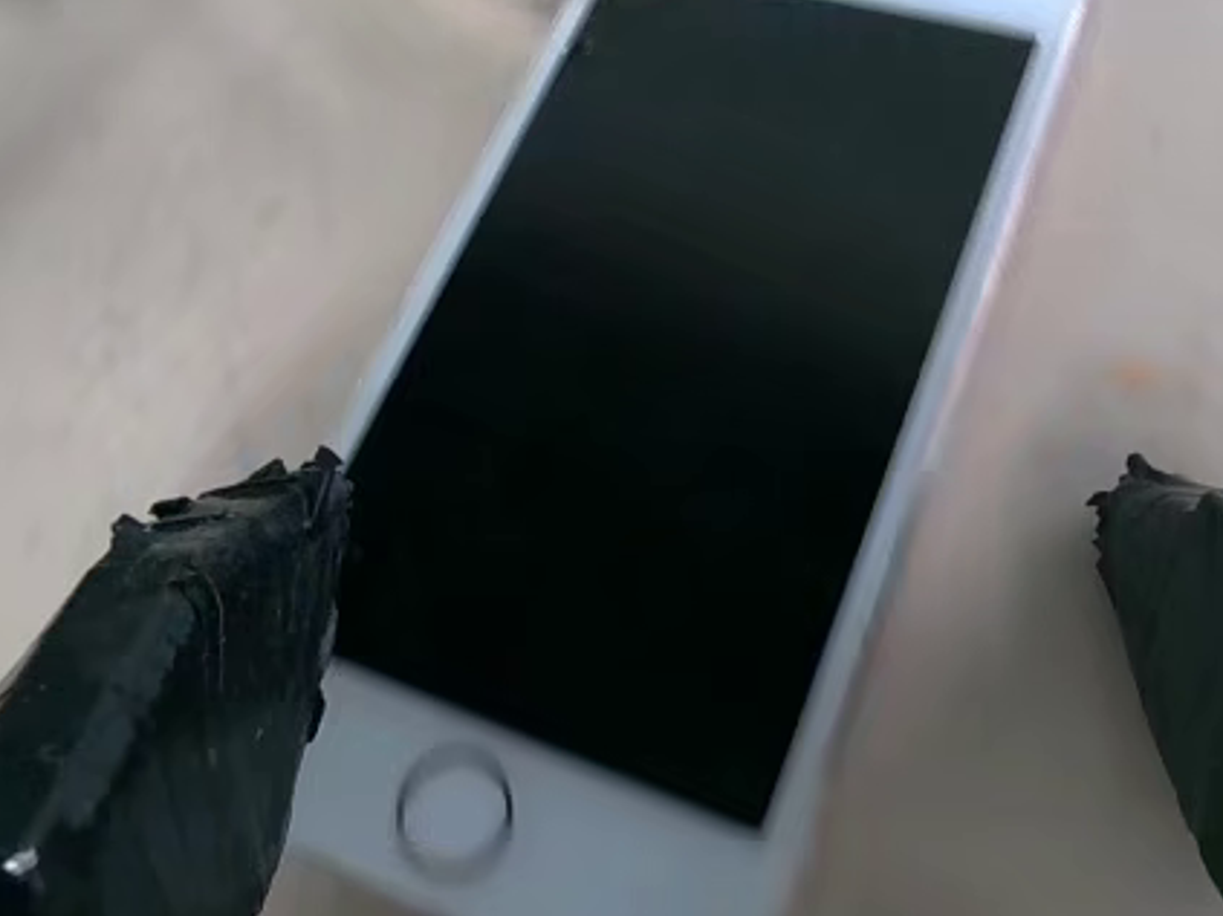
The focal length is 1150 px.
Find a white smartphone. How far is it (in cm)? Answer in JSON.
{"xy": [634, 518], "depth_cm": 10.3}
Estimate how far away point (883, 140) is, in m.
0.116
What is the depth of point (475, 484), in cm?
10.8
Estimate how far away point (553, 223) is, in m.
0.120
